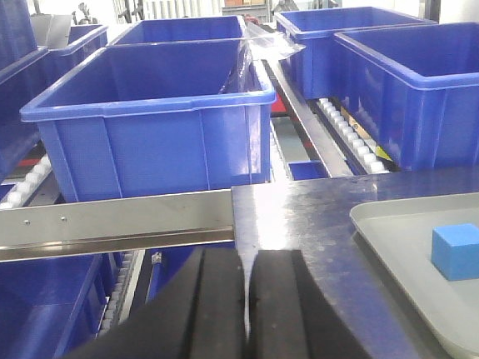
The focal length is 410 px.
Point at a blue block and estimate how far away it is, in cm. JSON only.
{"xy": [462, 249], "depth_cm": 34.4}
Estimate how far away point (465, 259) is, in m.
0.347
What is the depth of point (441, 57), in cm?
100.5
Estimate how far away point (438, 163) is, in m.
0.638
